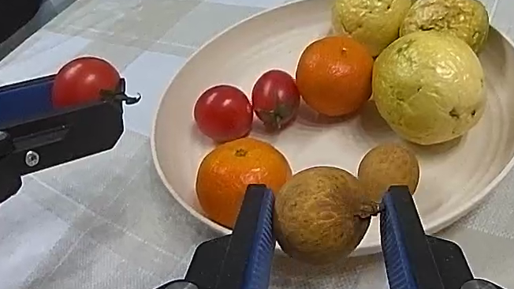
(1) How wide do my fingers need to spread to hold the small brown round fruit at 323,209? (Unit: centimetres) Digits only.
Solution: 2.7
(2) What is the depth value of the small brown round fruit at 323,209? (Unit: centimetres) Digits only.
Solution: 11.9
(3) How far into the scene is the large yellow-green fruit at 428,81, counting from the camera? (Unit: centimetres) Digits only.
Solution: 21.6
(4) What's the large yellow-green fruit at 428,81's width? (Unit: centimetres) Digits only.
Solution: 5.3
